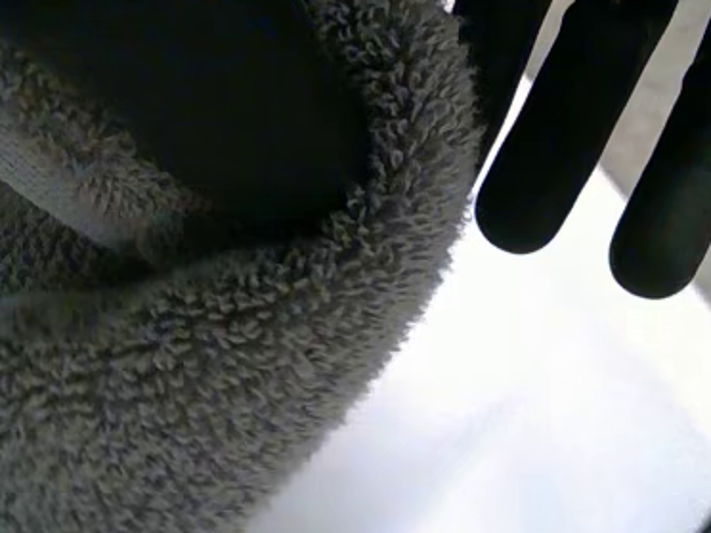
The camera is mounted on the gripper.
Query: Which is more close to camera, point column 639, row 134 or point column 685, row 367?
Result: Point column 685, row 367
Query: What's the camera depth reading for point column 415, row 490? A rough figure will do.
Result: 14 inches
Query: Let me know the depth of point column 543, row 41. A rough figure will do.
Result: 28 inches
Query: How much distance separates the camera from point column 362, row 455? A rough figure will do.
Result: 13 inches
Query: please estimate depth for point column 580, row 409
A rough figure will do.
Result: 18 inches
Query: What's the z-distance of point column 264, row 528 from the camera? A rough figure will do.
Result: 12 inches
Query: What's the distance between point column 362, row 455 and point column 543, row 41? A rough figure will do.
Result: 20 inches
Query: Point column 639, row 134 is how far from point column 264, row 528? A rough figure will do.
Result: 21 inches
